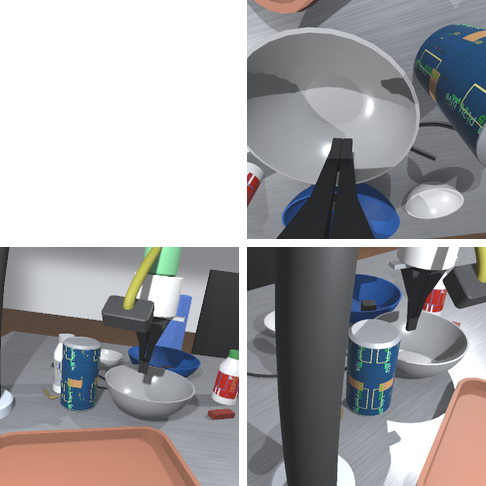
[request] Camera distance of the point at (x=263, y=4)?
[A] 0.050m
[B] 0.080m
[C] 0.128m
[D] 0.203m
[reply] C
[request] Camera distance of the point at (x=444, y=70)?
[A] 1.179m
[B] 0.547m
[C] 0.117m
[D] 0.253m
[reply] C
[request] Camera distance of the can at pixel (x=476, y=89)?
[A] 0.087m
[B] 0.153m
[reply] A
